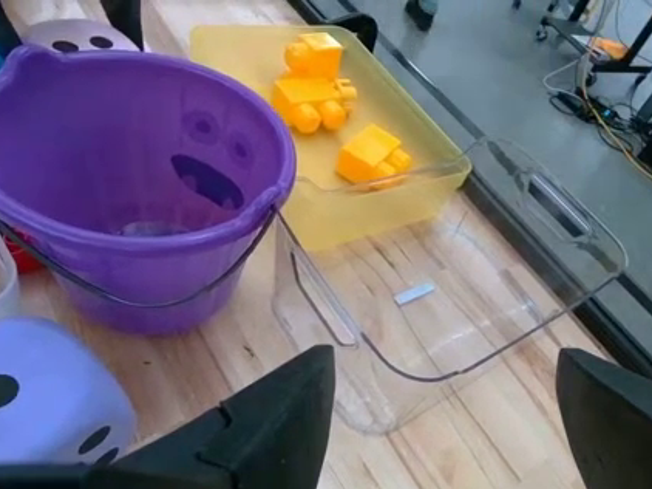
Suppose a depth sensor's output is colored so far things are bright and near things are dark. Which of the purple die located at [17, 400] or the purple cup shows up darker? the purple die
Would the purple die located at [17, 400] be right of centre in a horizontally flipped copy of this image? yes
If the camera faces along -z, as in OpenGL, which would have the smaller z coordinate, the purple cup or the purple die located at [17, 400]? the purple cup
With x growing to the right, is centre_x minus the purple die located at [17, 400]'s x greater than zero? yes
